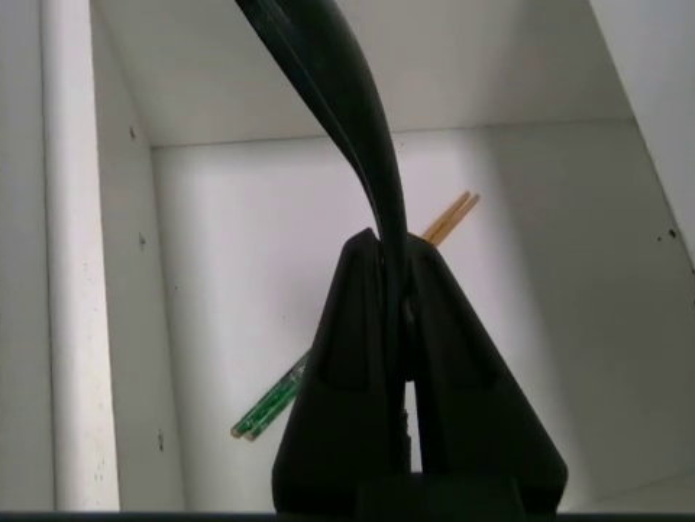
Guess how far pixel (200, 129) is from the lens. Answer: Roughly 31.2 cm from the viewpoint.
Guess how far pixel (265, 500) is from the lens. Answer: Roughly 27.9 cm from the viewpoint.
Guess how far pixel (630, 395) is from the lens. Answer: Roughly 32.7 cm from the viewpoint.
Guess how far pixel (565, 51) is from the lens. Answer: Roughly 29.3 cm from the viewpoint.
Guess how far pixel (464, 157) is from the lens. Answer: Roughly 36.0 cm from the viewpoint.
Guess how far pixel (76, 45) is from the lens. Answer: Roughly 18.9 cm from the viewpoint.
